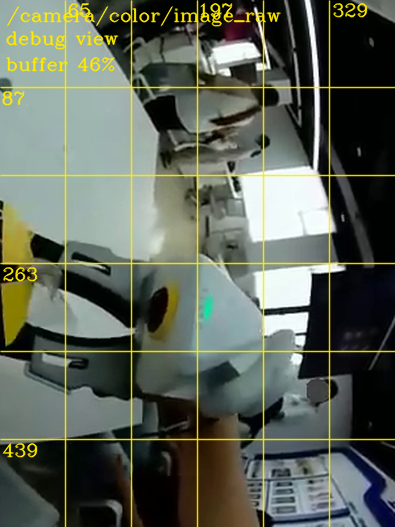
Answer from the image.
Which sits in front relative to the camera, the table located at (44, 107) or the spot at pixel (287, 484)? The table located at (44, 107)
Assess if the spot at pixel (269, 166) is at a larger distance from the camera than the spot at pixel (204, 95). Yep
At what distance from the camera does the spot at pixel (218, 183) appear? 484 cm
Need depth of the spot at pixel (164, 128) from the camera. 215 cm
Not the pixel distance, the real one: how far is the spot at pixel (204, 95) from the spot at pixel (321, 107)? 317 cm
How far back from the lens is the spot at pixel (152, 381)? 12 cm
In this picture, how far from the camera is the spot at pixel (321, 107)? 386 cm
